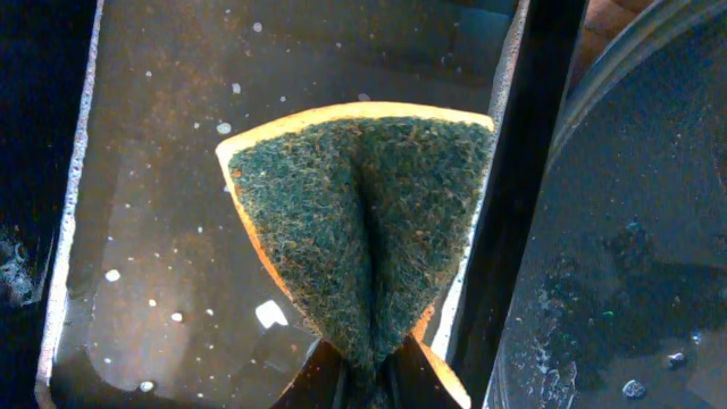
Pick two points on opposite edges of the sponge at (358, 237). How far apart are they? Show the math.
Real size ≈ 4.8 cm
Edges: (270, 273), (482, 189)
Size in the image = √((482 − 270)² + (273 − 189)²) = 228 px
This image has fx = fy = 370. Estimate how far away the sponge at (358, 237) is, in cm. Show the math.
Distance from the camera = focal length × real size / size in the image = 370 × 4.8 / 228 = 7.8 cm
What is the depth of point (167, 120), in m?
0.15
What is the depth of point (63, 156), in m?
0.15
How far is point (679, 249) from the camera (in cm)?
16.5
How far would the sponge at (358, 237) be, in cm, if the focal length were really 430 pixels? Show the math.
Distance from the camera = focal length × real size / size in the image = 430 × 4.8 / 228 = 9.1 cm
